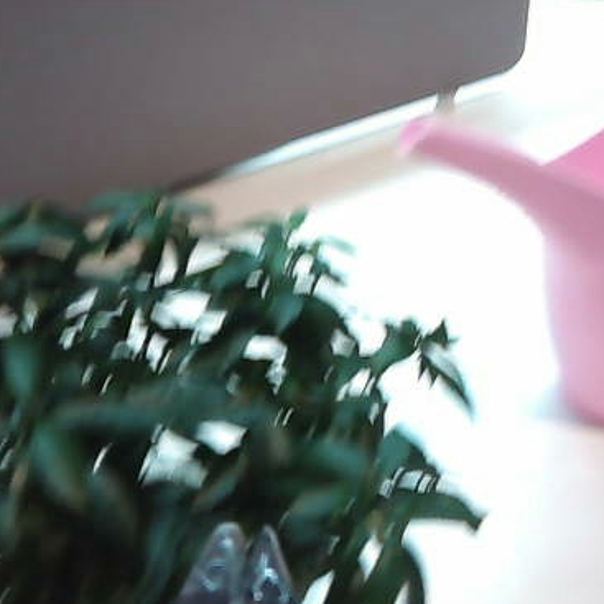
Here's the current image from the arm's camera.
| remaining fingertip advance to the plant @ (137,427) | 70 mm |
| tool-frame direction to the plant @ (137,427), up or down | down |
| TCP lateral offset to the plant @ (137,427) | left: 34 mm |
